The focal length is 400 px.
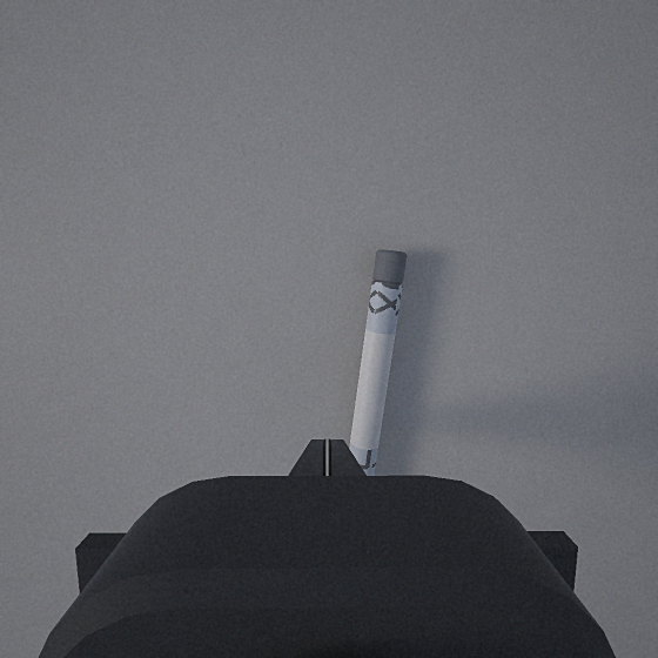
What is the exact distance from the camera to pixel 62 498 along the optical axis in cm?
18.1

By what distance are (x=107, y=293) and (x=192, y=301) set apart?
0.115 feet

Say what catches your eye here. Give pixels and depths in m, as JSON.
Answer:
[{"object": "marker", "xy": [376, 356], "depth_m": 0.159}]

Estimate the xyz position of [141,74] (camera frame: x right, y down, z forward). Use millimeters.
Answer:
(-71, -97, 151)

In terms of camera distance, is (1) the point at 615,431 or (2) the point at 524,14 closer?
(2) the point at 524,14

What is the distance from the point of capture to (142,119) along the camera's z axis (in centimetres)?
15.4

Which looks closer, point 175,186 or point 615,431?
point 175,186

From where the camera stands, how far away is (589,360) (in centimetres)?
17.4

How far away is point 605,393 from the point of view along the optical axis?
177 millimetres

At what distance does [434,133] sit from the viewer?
15.7 centimetres

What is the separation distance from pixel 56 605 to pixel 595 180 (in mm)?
309

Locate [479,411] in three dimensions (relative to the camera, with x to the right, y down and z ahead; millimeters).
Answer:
(68, 37, 177)

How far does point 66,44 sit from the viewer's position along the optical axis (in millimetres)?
149

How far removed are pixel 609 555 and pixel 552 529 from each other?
3.2cm

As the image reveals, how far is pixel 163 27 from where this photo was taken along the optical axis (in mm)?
148

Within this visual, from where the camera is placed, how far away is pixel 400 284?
0.513ft

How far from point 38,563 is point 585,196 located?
294mm
